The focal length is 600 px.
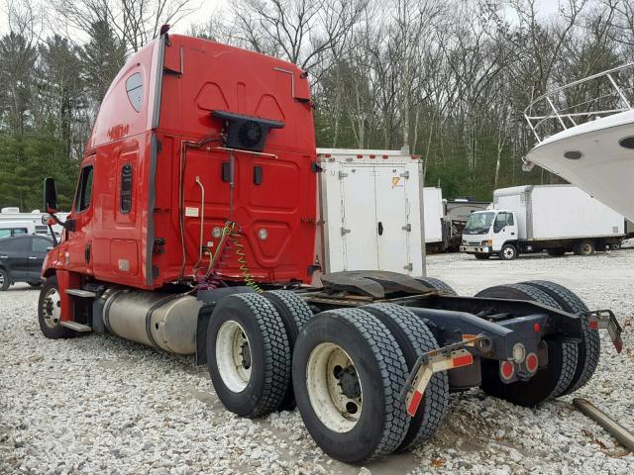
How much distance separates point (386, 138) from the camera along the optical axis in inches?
1571

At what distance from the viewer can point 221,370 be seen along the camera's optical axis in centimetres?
480

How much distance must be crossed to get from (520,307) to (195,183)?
3.47 meters

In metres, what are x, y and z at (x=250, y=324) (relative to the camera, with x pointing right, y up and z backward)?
(-0.50, -0.65, -4.46)

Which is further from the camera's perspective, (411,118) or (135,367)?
(411,118)

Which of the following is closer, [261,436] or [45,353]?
[261,436]

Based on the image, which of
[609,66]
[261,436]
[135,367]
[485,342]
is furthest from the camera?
[609,66]

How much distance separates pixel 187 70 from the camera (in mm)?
6145

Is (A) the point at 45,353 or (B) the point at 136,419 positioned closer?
(B) the point at 136,419

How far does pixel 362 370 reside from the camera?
3.44 meters

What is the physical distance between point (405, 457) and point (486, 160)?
140 feet

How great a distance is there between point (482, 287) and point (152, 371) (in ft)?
31.5

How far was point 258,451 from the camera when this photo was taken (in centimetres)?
388

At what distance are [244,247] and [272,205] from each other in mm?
601

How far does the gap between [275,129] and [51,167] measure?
30.9m

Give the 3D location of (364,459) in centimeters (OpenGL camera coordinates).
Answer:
(27, -128, -344)

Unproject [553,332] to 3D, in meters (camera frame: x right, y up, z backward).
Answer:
(1.61, -0.65, -4.06)

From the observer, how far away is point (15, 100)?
1510 inches

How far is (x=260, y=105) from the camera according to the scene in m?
6.69

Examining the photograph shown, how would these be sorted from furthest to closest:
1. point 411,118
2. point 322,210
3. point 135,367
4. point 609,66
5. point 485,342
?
1. point 411,118
2. point 609,66
3. point 322,210
4. point 135,367
5. point 485,342

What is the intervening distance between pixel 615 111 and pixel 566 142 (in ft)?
2.53

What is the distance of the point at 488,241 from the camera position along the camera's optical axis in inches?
950

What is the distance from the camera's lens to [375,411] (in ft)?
10.9
